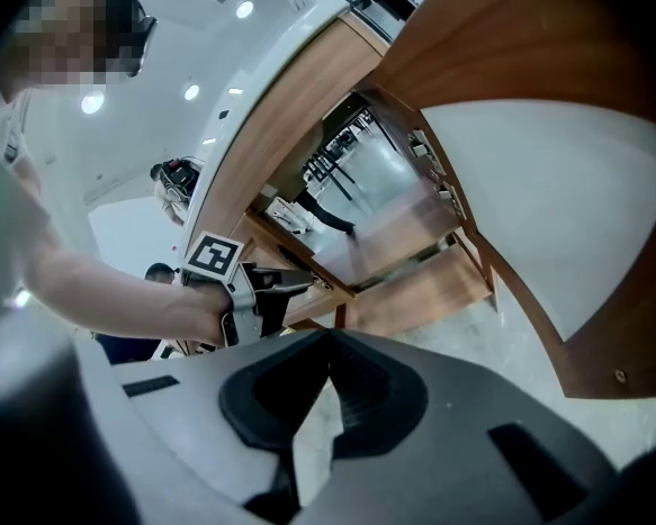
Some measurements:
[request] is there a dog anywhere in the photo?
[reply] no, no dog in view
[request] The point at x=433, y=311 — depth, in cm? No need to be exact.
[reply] 46 cm
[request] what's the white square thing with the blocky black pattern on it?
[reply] it's a printed fiducial marker, like the tags used for camera tracking.
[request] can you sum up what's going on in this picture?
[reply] a fisheye view from a gripper shows a person's arm holding a device with a square marker on it, next to wooden furniture in a bright room with other people in the background.
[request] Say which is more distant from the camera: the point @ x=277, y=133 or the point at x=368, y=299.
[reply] the point at x=368, y=299
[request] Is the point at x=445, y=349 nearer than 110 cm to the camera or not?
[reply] yes
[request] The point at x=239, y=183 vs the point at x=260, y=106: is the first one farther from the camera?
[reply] yes
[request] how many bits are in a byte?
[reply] eight bits
